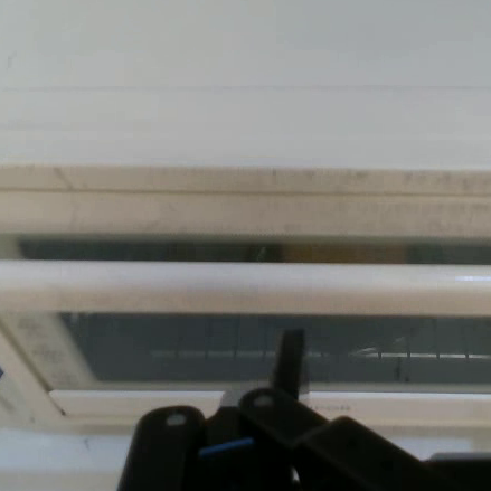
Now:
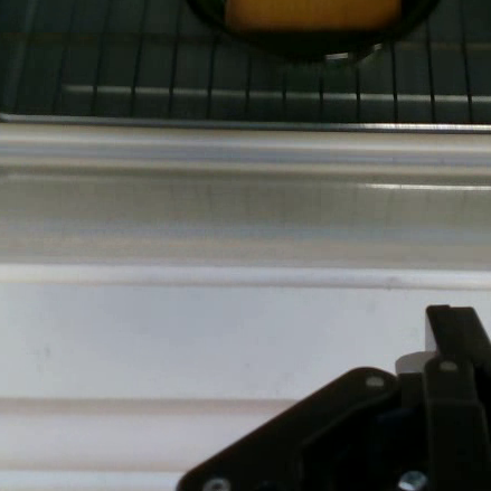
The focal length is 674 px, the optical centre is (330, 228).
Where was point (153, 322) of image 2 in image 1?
out of view
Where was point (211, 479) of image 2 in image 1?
on the gripper
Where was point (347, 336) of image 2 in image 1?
out of view
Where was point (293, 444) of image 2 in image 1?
on the gripper
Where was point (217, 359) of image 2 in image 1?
out of view
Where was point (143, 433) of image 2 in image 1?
out of view
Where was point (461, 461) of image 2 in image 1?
on the gripper
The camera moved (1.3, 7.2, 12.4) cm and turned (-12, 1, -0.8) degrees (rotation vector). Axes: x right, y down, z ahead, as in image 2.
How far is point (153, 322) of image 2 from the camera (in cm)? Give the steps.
Same point in image 1: out of view, so can't triangulate
Depth ~ 40.5 cm
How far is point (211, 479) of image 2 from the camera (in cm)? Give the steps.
Same point in image 1: it moves with the camera, so can't triangulate
Depth ~ 10.3 cm
